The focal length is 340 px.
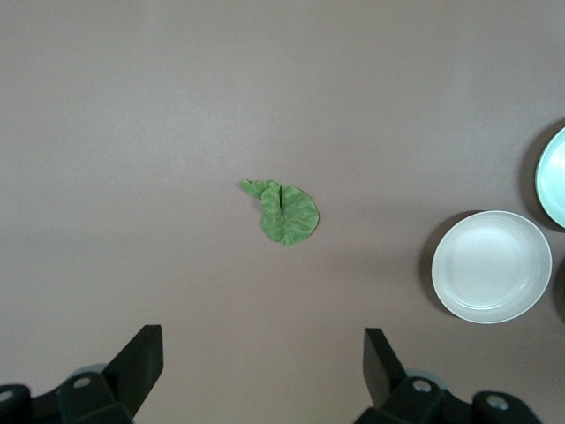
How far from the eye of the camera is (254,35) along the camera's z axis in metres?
0.566

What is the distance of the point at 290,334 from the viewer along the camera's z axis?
0.634m

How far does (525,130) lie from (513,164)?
0.192 feet

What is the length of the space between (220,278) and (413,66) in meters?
0.493

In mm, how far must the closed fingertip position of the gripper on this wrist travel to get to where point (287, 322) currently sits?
487

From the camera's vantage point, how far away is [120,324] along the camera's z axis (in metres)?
0.650

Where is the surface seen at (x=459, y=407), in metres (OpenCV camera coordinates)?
(0.053, 0.058, 0.103)

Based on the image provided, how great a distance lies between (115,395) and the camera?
0.367 feet

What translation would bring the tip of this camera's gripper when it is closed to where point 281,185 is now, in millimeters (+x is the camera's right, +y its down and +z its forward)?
(3, -115, 428)

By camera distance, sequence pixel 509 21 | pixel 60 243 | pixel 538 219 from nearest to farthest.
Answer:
1. pixel 509 21
2. pixel 538 219
3. pixel 60 243

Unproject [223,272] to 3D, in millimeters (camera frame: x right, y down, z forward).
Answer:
(-112, 103, 625)

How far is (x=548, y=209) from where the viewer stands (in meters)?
0.552

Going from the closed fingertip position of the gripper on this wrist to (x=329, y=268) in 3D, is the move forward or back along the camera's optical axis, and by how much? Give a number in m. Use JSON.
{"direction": "forward", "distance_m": 0.449}

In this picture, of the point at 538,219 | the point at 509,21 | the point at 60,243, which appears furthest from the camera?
the point at 60,243

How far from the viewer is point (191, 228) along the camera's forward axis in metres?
0.617

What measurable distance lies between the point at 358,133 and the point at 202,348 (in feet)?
1.596

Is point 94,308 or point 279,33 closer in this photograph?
point 279,33

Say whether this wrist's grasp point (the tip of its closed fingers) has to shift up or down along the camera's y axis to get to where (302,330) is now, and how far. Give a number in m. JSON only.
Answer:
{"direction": "down", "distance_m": 0.150}

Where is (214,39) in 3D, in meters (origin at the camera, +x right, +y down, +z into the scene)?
(-0.119, -0.296, 0.570)

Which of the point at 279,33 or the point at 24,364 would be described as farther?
the point at 24,364

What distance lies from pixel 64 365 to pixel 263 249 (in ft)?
1.517

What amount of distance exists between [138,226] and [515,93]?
0.685 meters

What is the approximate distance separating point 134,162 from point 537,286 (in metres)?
0.730

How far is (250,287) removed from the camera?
626mm

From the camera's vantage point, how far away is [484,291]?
1.942 feet

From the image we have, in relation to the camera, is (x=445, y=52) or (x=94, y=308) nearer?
(x=445, y=52)

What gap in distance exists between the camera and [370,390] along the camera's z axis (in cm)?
13.6
